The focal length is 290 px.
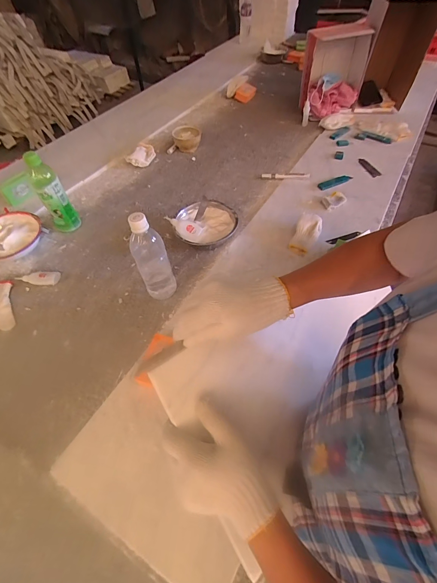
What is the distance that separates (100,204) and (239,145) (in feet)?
1.73

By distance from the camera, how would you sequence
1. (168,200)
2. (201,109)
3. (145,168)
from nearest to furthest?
(168,200), (145,168), (201,109)

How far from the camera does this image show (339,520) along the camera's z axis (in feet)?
0.66

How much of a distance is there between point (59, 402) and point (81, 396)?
0.125 ft

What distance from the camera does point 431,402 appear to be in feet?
0.61

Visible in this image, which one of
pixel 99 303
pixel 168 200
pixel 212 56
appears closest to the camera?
pixel 99 303

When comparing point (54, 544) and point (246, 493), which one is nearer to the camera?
point (246, 493)

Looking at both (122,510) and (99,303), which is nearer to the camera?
(122,510)

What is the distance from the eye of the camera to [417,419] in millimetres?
189

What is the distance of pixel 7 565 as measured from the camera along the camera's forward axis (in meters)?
0.94

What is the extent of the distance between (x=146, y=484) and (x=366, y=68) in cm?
143.7

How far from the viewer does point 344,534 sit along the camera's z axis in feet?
0.65

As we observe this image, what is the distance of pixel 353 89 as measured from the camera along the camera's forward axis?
1090mm

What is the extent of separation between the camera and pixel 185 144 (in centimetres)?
96.6

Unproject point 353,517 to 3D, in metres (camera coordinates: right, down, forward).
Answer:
(0.091, 0.151, 0.191)

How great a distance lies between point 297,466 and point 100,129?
1249 millimetres

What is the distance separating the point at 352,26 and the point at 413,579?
1.33m

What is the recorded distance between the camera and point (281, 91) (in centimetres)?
133.7

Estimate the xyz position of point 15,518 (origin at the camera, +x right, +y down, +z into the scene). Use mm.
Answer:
(-726, 810, 1019)

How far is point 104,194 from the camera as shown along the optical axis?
2.840 ft

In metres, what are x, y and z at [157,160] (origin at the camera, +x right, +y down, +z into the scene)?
(-0.204, -0.439, 0.958)

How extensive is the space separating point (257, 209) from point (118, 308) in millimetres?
466

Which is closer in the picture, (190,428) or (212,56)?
(190,428)
